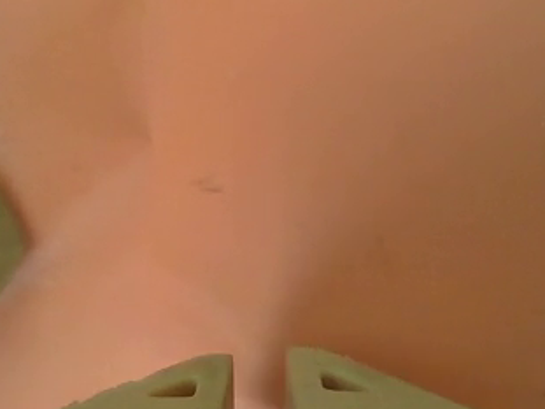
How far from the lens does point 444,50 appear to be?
0.089 m

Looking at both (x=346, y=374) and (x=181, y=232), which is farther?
(x=181, y=232)

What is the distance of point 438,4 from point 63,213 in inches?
2.58

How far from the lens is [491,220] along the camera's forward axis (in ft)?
0.298

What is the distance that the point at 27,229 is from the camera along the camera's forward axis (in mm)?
111

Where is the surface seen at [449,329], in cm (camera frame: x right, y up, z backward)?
(2.4, -1.6, -9.5)

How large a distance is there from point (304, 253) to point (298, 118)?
0.76 inches

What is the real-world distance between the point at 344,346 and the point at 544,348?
2.6cm

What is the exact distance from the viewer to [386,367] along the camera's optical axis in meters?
0.099

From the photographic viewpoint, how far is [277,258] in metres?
0.102

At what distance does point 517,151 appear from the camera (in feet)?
0.290

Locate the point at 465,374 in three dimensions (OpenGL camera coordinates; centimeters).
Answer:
(2.6, -2.2, -9.5)

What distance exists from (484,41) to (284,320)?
0.048 m

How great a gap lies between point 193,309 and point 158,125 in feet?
0.094

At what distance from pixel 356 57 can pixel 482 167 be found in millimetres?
22

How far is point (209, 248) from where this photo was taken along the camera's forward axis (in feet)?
0.347

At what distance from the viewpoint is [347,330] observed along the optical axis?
0.100 m

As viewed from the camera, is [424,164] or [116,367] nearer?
[424,164]

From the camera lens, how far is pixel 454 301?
9.4 cm

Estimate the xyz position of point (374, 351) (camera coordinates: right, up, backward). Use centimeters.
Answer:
(1.4, -2.0, -9.9)
